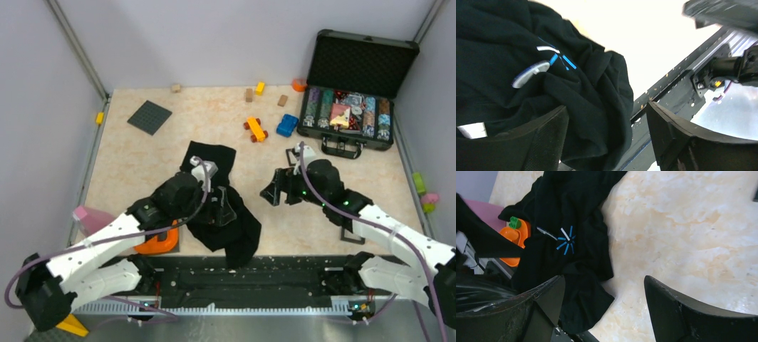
In camera coordinates, the black garment near [598, 85] has a depth of 21.0 centimetres.
